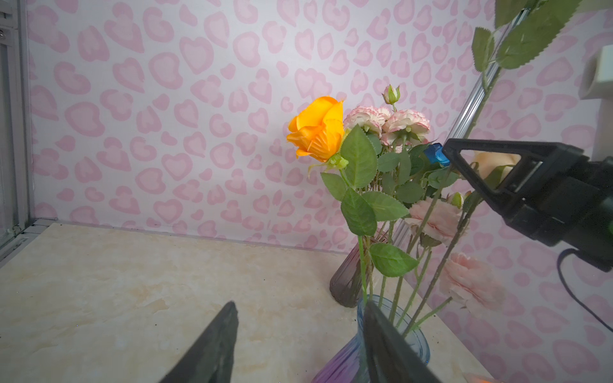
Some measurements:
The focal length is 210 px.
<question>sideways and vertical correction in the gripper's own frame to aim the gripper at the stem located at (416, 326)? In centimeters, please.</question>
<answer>17.2 cm to the right and 21.3 cm down</answer>
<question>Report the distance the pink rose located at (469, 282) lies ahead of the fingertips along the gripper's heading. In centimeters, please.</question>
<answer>approximately 12.9 cm</answer>
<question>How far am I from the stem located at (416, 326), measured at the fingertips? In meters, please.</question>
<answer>approximately 0.303 m</answer>
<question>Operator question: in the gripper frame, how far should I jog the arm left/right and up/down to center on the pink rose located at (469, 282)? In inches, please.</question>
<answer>8.6 in to the right and 5.1 in down</answer>
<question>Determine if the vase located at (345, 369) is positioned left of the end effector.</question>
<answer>no</answer>
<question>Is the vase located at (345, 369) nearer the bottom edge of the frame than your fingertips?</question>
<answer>yes</answer>
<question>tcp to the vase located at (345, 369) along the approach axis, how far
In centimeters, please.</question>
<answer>approximately 10.8 cm</answer>
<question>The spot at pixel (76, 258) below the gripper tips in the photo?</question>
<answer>no</answer>
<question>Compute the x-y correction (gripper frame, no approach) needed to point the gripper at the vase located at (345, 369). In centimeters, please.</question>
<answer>7.2 cm to the right and 26.9 cm down</answer>
